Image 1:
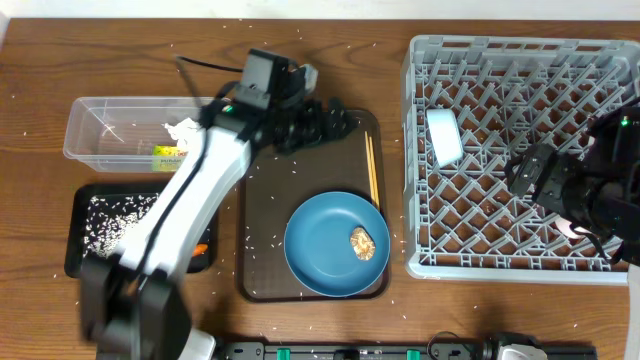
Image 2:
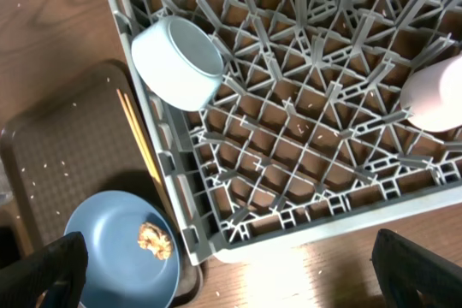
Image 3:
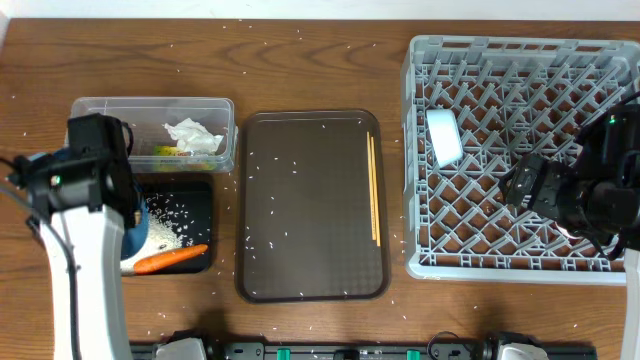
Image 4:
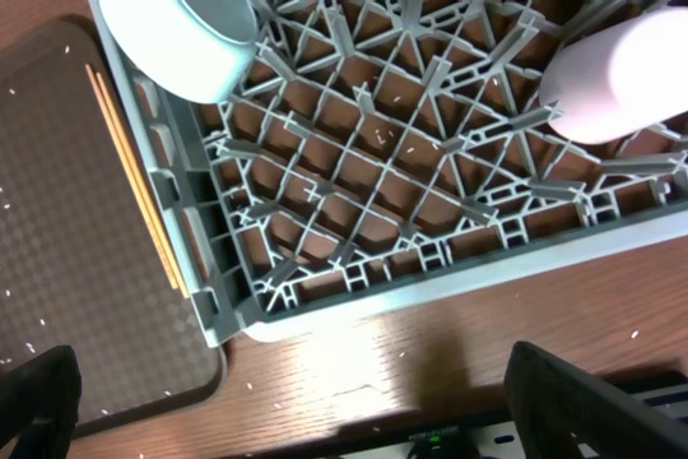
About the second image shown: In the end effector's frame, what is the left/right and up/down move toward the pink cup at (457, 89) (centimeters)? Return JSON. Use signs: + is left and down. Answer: {"left_cm": -19.9, "down_cm": -2.1}
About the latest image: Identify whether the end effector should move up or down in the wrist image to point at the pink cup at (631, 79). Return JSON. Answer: {"answer": "up"}
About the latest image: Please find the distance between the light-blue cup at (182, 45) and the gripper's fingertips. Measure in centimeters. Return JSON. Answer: {"answer_cm": 24.5}
